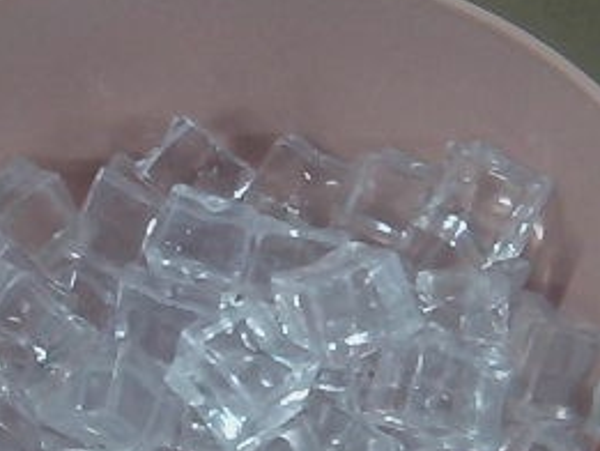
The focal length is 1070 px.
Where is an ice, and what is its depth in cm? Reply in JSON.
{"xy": [21, 201], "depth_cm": 27.4}
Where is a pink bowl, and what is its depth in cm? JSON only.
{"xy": [67, 67], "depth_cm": 28.0}
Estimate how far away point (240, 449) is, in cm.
23.3
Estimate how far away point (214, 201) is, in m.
0.263
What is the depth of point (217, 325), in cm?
24.8
